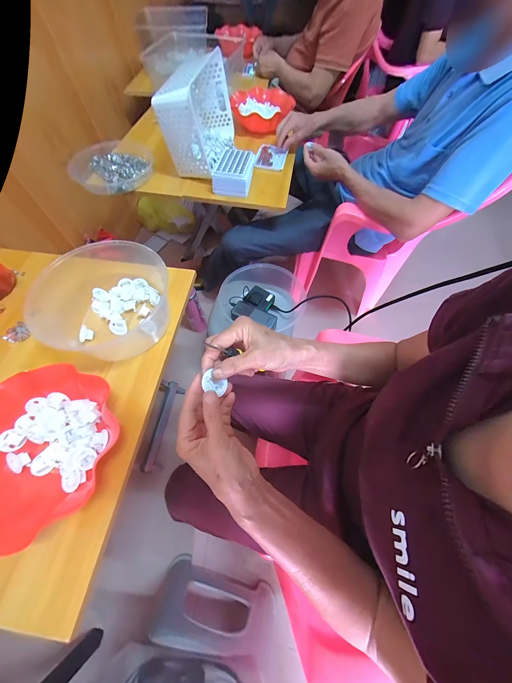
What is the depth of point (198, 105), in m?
0.623
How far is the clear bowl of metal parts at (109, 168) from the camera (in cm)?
70.2
